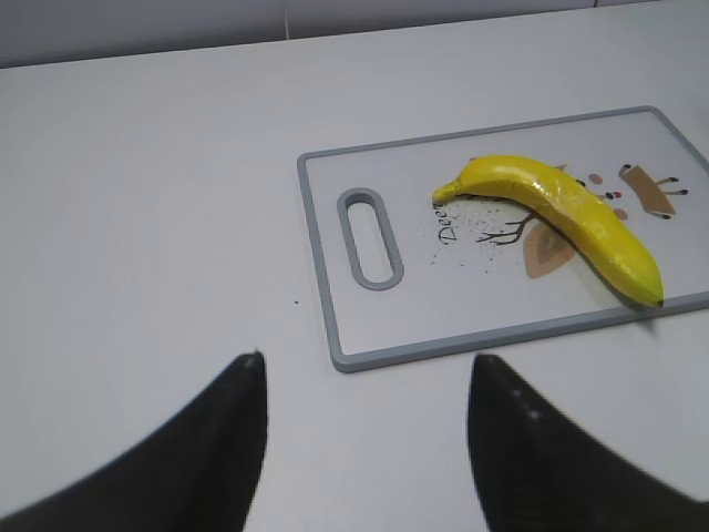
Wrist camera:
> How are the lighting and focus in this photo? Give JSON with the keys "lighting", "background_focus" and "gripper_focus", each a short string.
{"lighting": "bright and fairly even", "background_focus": "sharp", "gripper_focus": "blurry"}
> Camera-to-spot at pixel (167, 396) range? (in centimeters) Roughly is fine. Return JSON.
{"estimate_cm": 37}
> the board at pixel (334, 267) or the spot at pixel (563, 410) nearer to camera
Return JSON.
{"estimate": "spot at pixel (563, 410)"}
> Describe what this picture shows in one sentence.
A yellow banana lies on a white cutting board with a grey rim and a printed cartoon design, on a white table, with two dark, blurry gripper fingers in the foreground.
> Any idea how far the board at pixel (334, 267) is from the spot at pixel (218, 420)? (in centimeters) Roughly is fine. Return JSON.
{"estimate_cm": 34}
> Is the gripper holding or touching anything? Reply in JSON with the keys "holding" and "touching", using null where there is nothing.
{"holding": null, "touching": null}
> Say whether the spot at pixel (242, 81) is located less than 100 centimetres from the camera that shot this. Return JSON.
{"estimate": true}
